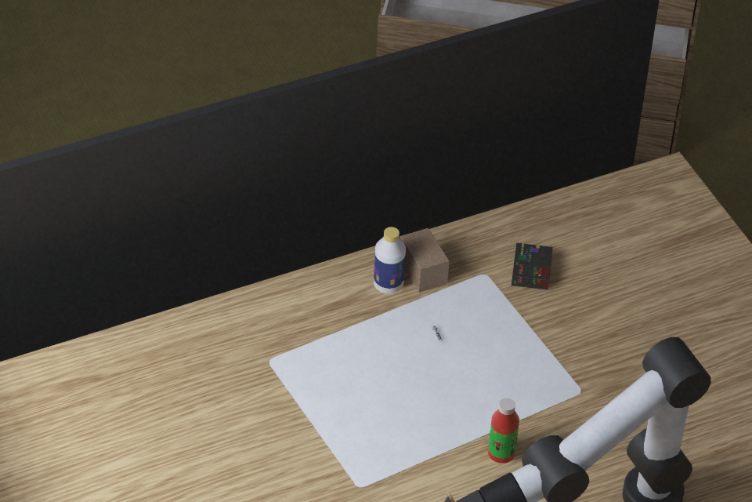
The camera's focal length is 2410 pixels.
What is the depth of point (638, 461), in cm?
437.3
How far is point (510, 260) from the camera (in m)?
4.876
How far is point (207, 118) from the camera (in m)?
4.687
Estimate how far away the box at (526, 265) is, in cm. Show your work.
Physical size ~ 7.2 cm
Endpoints: (514, 264), (550, 268)
Size in pixels = sqrt((550 - 514)**2 + (268 - 264)**2) = 36 px
Distance from the camera = focal length * physical size / size in pixels = 2410 * 7.2 / 36 = 482.0 cm
